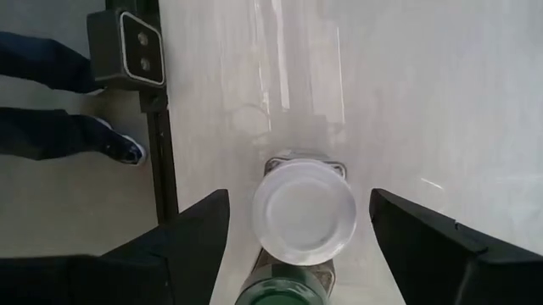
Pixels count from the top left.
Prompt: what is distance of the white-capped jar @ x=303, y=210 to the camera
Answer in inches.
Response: 5in.

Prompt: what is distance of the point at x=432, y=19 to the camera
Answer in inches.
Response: 8in.

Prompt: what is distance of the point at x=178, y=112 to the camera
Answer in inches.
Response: 9in.

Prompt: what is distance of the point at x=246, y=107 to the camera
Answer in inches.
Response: 9in.

